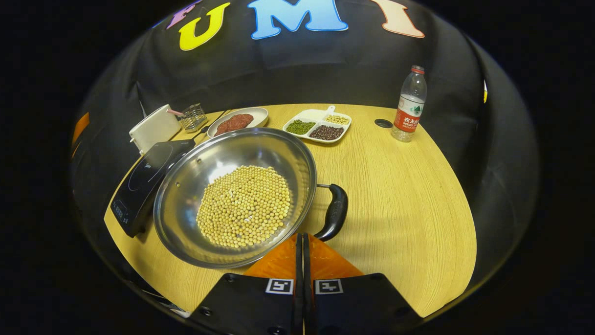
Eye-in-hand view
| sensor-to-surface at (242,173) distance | 29.6 centimetres |
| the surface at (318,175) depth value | 29.4 centimetres |
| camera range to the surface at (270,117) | 51.8 centimetres |
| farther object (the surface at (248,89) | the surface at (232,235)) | The surface at (248,89) |
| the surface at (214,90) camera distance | 59.7 centimetres |
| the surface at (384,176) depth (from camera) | 26.6 centimetres |
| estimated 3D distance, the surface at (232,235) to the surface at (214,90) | 73.0 centimetres |
